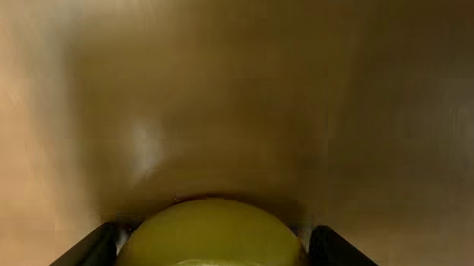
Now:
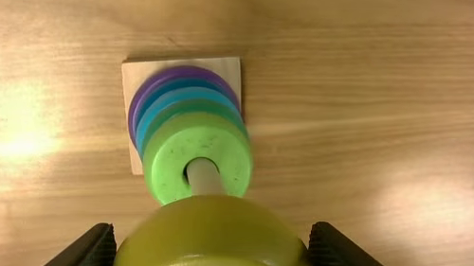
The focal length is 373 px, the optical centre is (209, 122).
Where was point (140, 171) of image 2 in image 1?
out of view
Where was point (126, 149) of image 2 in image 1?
out of view
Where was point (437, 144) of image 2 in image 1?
out of view
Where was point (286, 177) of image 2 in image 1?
out of view
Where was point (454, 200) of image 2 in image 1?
out of view
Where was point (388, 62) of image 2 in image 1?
out of view
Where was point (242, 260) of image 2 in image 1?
moved
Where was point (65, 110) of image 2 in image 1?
out of view
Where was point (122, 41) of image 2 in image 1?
out of view
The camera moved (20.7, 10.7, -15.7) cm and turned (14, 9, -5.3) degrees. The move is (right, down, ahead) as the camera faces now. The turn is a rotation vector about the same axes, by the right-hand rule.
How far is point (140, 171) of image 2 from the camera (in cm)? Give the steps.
In image 1: out of view, so can't triangulate
Estimated depth ≈ 27.8 cm
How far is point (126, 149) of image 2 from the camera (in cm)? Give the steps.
In image 1: out of view, so can't triangulate
Estimated depth ≈ 29.1 cm
